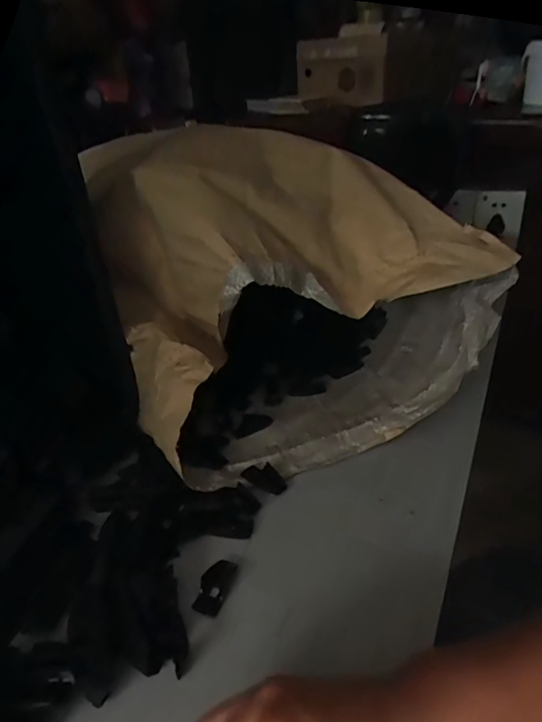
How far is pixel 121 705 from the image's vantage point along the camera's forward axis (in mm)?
301

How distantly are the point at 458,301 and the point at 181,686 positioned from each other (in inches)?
15.99

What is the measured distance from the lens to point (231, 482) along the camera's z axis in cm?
43.7

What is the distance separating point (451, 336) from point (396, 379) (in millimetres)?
71

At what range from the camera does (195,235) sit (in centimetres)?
41.8

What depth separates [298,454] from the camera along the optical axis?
0.474m

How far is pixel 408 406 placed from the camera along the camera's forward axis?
49.8 cm

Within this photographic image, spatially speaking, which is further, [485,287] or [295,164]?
[295,164]

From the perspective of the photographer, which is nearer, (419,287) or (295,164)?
(419,287)

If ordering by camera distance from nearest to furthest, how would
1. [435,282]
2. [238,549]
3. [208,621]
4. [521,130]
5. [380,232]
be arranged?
1. [208,621]
2. [238,549]
3. [435,282]
4. [380,232]
5. [521,130]

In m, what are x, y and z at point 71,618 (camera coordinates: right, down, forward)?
(-0.134, 0.172, 0.337)

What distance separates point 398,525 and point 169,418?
0.207 metres

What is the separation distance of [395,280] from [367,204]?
0.289ft

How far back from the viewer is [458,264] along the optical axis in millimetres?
456

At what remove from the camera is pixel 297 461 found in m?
0.468

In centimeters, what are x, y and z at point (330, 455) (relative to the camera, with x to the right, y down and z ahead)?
(5.5, 8.8, 47.1)

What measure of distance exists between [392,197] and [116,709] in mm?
475

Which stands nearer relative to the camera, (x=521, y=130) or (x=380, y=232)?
(x=380, y=232)

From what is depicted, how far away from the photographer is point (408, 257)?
0.479 meters

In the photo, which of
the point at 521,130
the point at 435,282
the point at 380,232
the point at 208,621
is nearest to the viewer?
the point at 208,621

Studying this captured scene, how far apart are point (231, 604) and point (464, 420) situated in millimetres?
252

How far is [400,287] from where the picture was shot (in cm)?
46.6

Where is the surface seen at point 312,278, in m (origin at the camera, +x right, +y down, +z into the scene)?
(0.037, -0.073, 0.448)
